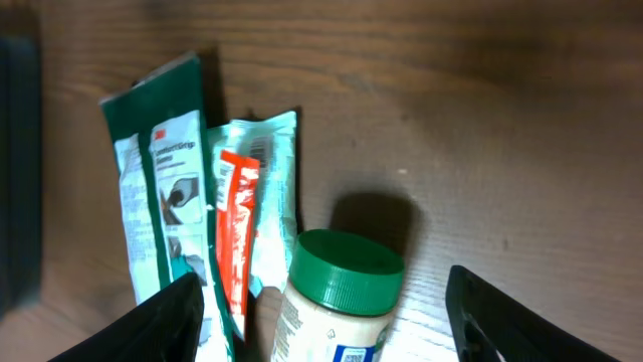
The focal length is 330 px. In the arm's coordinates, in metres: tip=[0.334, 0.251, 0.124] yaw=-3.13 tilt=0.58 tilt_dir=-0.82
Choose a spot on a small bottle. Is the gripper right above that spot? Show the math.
Small bottle: at (347, 272)
Spot straight below the gripper: (400, 231)
Offset right in the picture ~ -0.014 m
Offset up in the picture ~ -0.012 m
Picture right, in the arm's axes = (cos(yaw), sin(yaw)) = (cos(-3.13), sin(-3.13)) = (-1.000, -0.012)
Picture up, in the arm's axes = (-sin(yaw), cos(yaw)) = (0.012, -1.000)
Move = offset right * picture right + offset up * picture up = -0.014 * (-1.000, -0.012) + (-0.012) * (0.012, -1.000) = (0.014, 0.012) m
Goal = tip + move = (0.334, 0.251) + (0.014, 0.012) = (0.348, 0.263) m
Length of the move = sqrt(0.014**2 + 0.012**2) = 0.018 m
Lined up (within 0.02 m)? 0.018 < 0.02, so yes
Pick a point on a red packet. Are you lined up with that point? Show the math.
Red packet: at (237, 172)
Spot straight below the gripper: (400, 231)
Offset right in the picture ~ -0.098 m
Offset up in the picture ~ 0.038 m
Picture right, in the arm's axes = (cos(yaw), sin(yaw)) = (cos(-3.13), sin(-3.13)) = (-1.000, -0.012)
Picture up, in the arm's axes = (-sin(yaw), cos(yaw)) = (0.012, -1.000)
Move = offset right * picture right + offset up * picture up = -0.098 * (-1.000, -0.012) + 0.038 * (0.012, -1.000) = (0.098, -0.037) m
Goal = tip + move = (0.334, 0.251) + (0.098, -0.037) = (0.432, 0.214) m
Length of the move = sqrt(0.098**2 + (-0.037)**2) = 0.105 m
Lined up (within 0.02 m)? 0.105 >= 0.02, so no
